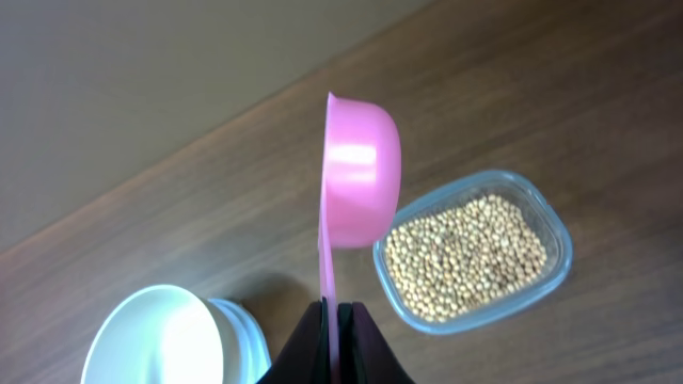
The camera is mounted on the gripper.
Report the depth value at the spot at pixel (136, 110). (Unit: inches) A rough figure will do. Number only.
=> 19
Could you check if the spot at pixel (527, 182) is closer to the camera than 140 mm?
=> no
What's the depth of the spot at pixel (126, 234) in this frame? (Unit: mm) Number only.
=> 538
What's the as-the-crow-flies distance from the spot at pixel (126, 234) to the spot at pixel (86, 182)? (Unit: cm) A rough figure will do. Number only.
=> 11
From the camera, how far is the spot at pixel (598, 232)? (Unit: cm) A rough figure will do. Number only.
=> 34
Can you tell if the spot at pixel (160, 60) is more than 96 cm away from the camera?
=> no
